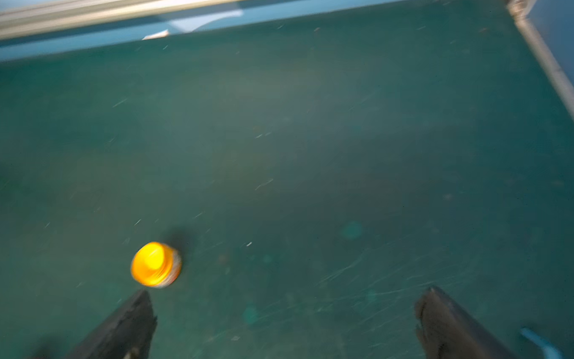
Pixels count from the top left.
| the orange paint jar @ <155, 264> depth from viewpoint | 27.4 cm |
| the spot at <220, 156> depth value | 35.1 cm |
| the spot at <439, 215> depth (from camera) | 28.4 cm |
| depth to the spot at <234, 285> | 28.6 cm |
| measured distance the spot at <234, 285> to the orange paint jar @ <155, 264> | 7.6 cm |
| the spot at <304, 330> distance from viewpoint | 26.1 cm |
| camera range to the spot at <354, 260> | 27.9 cm |
